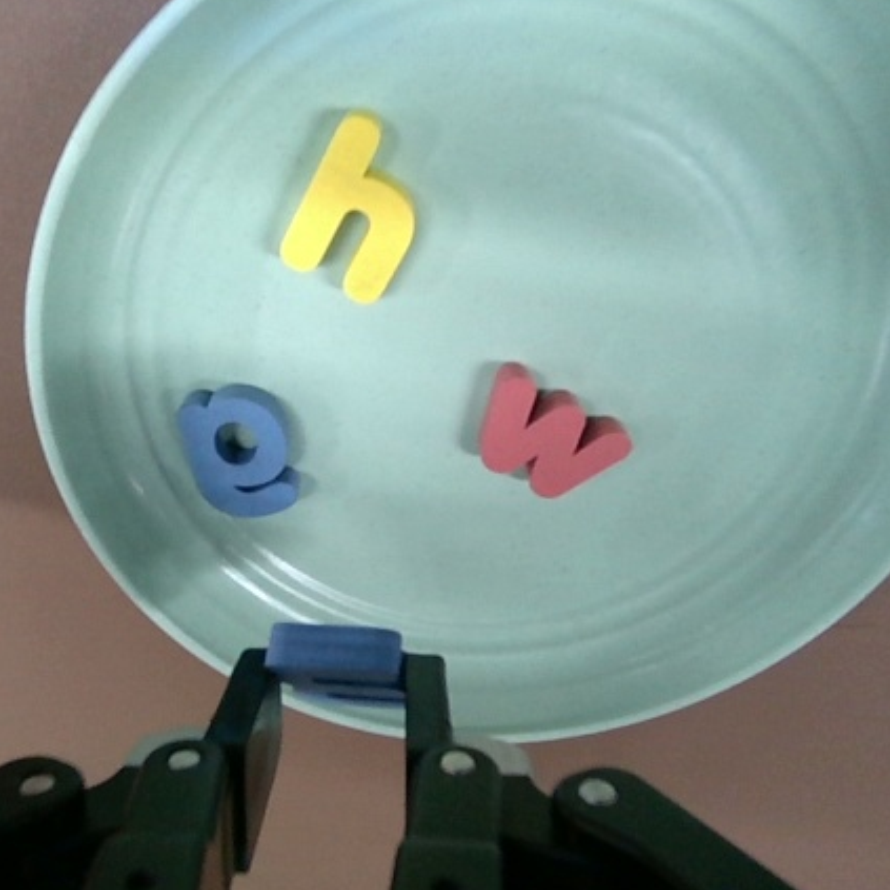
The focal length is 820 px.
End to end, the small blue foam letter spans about 2.4 cm.
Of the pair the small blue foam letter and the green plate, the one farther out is the green plate.
